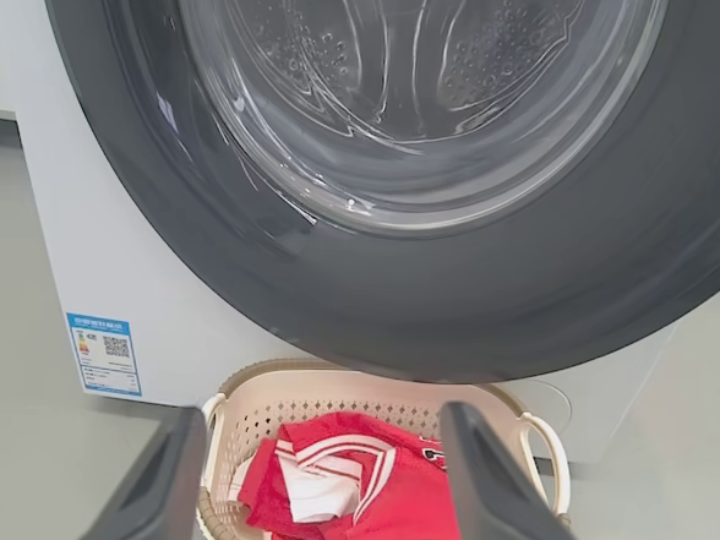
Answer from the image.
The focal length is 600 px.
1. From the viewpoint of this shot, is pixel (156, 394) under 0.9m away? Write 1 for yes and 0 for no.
1
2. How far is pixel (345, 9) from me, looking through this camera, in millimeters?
487mm.
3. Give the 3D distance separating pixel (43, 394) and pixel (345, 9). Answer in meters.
About 0.465m.
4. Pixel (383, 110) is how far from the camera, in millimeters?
It's about 513mm away.
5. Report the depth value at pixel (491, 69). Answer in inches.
Roughly 19.1in from the viewpoint.
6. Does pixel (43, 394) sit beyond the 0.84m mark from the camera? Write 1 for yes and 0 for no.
0
